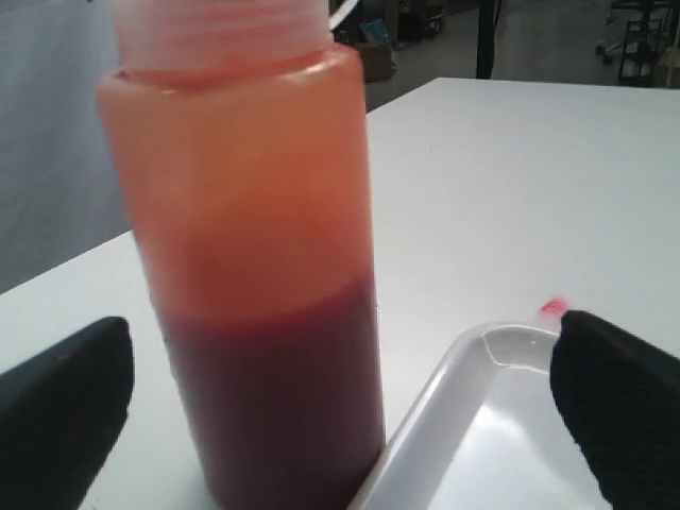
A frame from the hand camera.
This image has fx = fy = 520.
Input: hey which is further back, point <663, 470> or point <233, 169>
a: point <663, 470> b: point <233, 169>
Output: b
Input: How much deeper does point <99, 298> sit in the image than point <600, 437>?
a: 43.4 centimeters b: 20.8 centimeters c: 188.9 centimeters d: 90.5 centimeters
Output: b
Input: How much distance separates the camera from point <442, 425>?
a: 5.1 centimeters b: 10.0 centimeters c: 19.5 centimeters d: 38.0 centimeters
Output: c
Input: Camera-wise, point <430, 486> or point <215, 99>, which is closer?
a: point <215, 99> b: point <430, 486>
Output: a
